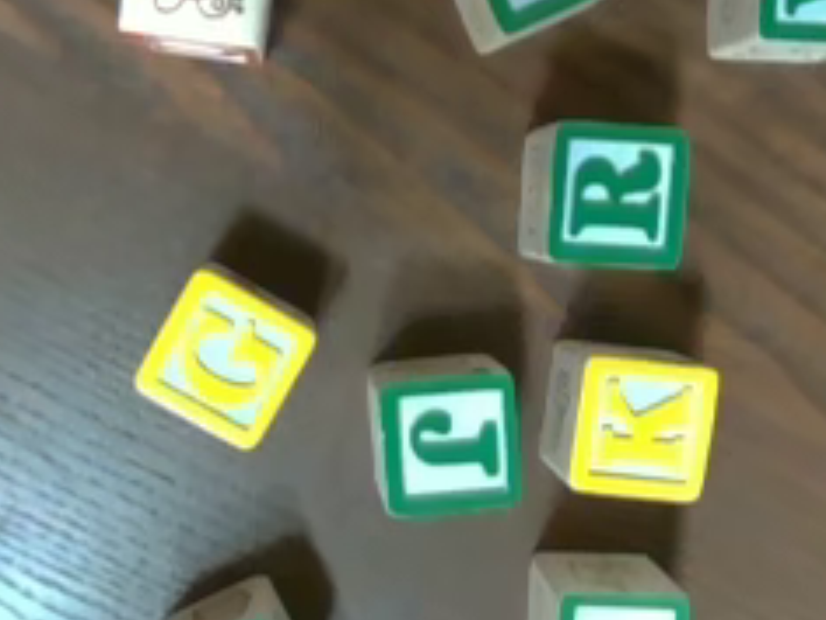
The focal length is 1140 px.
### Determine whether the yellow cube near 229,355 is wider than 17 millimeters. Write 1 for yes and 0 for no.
1

